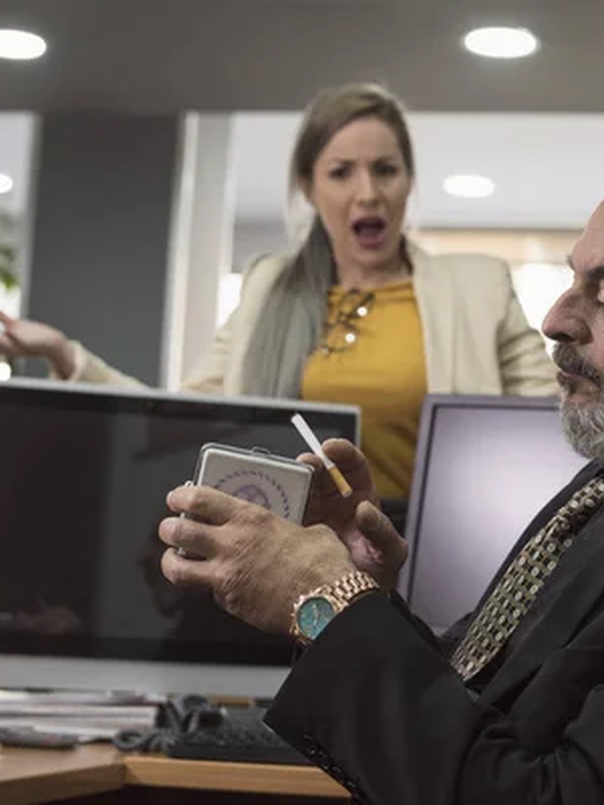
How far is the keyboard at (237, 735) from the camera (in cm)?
171.0
